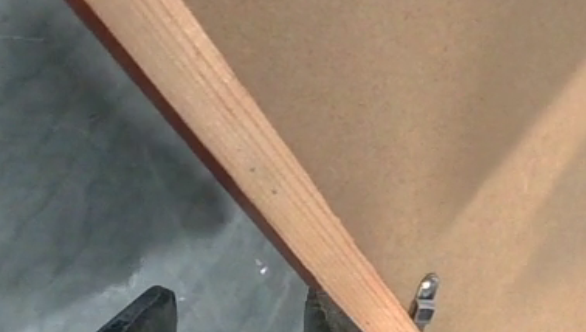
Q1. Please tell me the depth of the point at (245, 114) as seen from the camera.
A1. Roughly 139mm.

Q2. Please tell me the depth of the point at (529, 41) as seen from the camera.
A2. Roughly 196mm.

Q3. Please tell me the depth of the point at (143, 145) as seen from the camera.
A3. Roughly 149mm.

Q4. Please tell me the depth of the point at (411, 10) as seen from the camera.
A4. Roughly 168mm.

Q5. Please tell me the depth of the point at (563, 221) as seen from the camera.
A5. Roughly 236mm.

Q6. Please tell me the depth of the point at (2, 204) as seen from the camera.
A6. Roughly 135mm.

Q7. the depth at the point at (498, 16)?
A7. Roughly 186mm.

